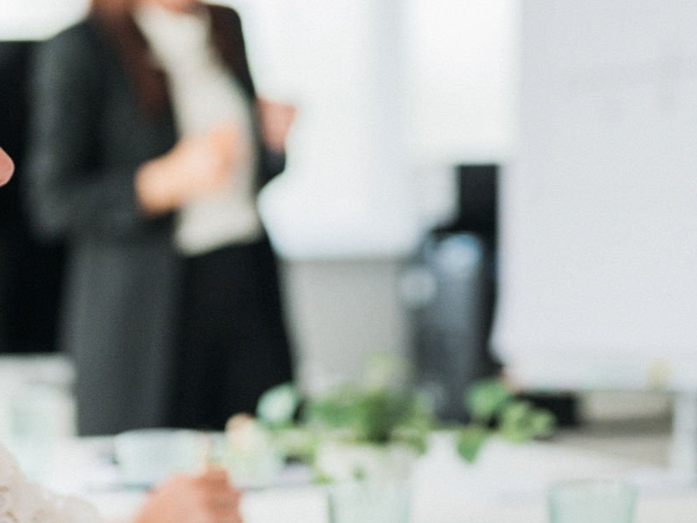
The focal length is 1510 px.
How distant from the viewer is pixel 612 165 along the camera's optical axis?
2.97m

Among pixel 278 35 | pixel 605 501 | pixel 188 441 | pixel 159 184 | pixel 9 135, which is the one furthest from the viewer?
pixel 278 35

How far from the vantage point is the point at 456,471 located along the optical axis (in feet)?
6.83

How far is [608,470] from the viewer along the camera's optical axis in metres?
2.12

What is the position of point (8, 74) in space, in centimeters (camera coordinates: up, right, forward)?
(50, -90, 402)

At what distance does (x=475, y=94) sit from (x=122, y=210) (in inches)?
125

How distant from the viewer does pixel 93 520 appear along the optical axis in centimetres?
128

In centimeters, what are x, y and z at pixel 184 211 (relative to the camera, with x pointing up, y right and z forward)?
(10, -32, 296)

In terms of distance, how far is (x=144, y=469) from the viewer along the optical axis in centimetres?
189

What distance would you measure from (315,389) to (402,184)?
49.4 inches

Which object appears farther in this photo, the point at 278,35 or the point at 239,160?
the point at 278,35

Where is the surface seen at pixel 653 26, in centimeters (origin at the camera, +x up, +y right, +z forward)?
(45, 59, 294)

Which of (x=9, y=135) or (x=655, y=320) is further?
(x=9, y=135)

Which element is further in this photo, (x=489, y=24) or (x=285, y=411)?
(x=489, y=24)

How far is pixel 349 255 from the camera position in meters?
5.57

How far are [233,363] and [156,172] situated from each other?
40 cm

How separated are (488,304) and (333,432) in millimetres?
3119

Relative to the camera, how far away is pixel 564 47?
304 centimetres

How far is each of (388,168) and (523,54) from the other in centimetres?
266

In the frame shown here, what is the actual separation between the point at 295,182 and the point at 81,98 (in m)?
2.79

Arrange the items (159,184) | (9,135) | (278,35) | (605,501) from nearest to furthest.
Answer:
1. (605,501)
2. (159,184)
3. (9,135)
4. (278,35)

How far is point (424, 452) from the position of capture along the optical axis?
1.78m

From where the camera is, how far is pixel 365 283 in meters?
5.61
